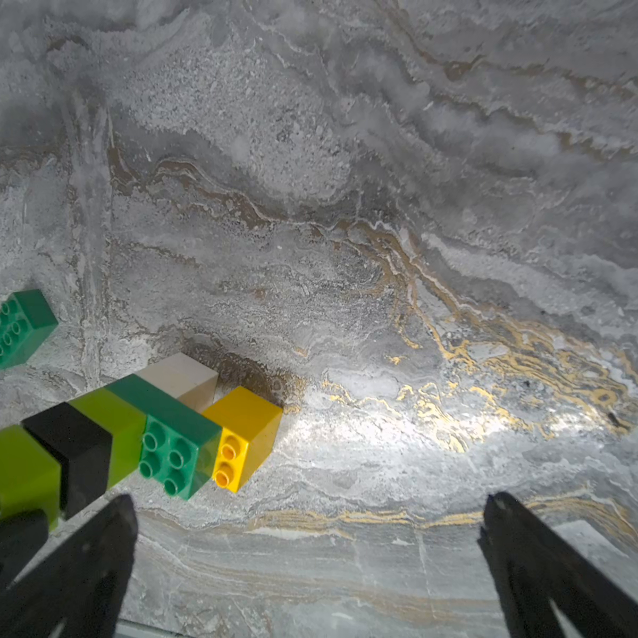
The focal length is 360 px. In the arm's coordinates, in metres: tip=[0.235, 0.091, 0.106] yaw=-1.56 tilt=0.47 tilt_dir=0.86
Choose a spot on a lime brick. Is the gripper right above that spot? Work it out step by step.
Lime brick: pixel (117, 417)
Spot straight below the gripper: (386, 385)
Gap right in the image ≈ -0.120 m
Gap up in the image ≈ -0.011 m
Image right, in the arm's axes = (cos(yaw), sin(yaw)) = (cos(-1.56), sin(-1.56)) = (0.011, -1.000)
Image up, in the arm's axes = (-sin(yaw), cos(yaw)) = (1.000, 0.011)
Move = gap right · image right + gap up · image up = -0.120 · (0.011, -1.000) + (-0.011) · (1.000, 0.011) = (-0.012, 0.120) m
Goal = tip + move = (0.235, 0.091) + (-0.012, 0.120) = (0.223, 0.211) m
Length of the move = √((-0.012)² + 0.120²) = 0.121 m
Lined up (within 0.02 m)? 0.121 ≥ 0.02, so no
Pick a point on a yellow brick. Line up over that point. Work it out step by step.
Yellow brick: pixel (248, 417)
Spot straight below the gripper: (386, 385)
Gap right in the image ≈ -0.074 m
Gap up in the image ≈ -0.021 m
Image right, in the arm's axes = (cos(yaw), sin(yaw)) = (cos(-1.56), sin(-1.56)) = (0.011, -1.000)
Image up, in the arm's axes = (-sin(yaw), cos(yaw)) = (1.000, 0.011)
Move = gap right · image right + gap up · image up = -0.074 · (0.011, -1.000) + (-0.021) · (1.000, 0.011) = (-0.022, 0.074) m
Goal = tip + move = (0.235, 0.091) + (-0.022, 0.074) = (0.213, 0.165) m
Length of the move = √((-0.022)² + 0.074²) = 0.077 m
Lined up already (within 0.02 m)? 0.077 ≥ 0.02, so no
